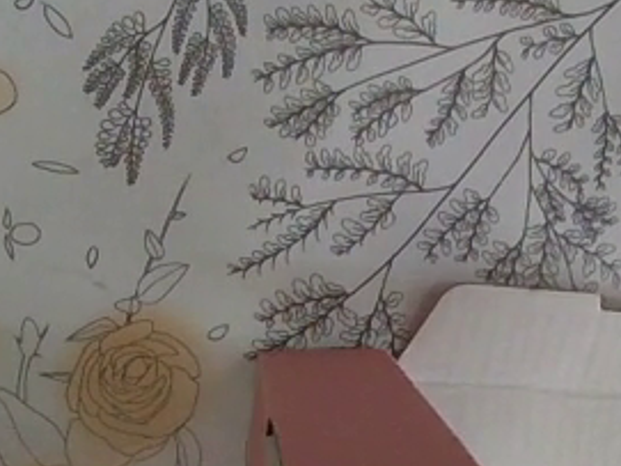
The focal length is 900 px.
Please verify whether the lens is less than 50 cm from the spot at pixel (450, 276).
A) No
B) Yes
B
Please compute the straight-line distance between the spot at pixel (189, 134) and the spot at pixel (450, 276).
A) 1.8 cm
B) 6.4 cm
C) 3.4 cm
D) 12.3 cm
B
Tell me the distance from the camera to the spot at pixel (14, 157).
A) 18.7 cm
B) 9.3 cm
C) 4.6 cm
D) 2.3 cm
A
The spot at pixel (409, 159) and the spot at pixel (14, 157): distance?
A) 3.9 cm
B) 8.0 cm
B
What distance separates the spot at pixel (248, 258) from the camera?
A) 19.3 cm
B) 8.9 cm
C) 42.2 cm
A
